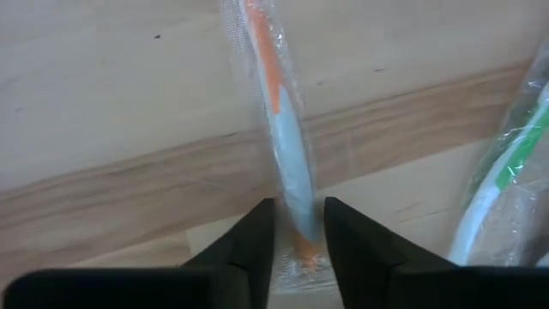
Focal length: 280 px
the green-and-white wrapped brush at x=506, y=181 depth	4.2 in
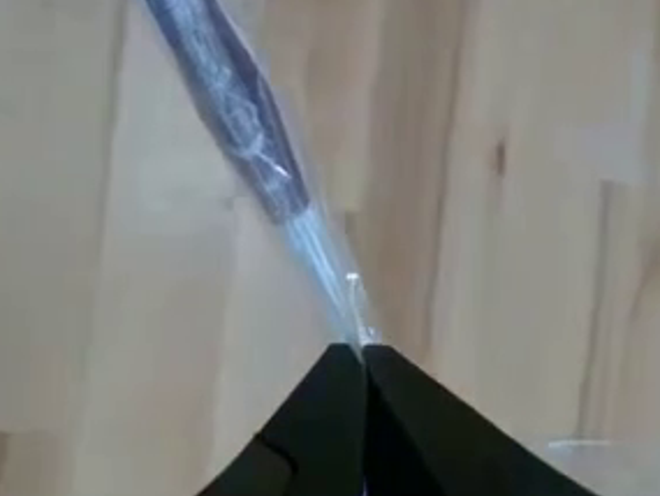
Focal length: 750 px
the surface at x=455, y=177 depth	11.2 in
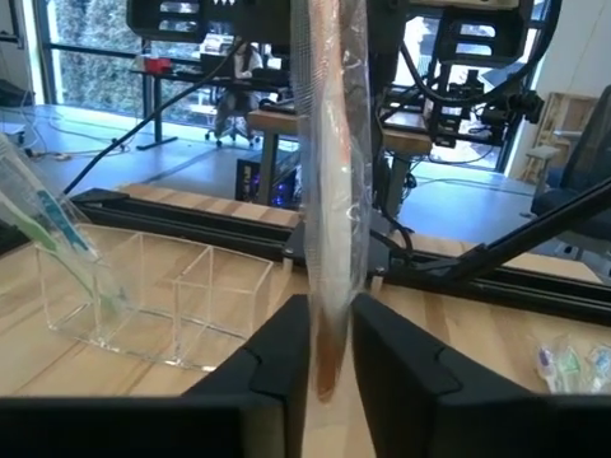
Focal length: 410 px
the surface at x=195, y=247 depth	20.7 in
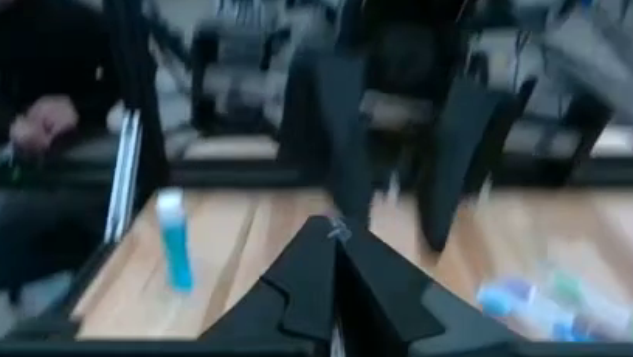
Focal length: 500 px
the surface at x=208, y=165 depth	26.9 in
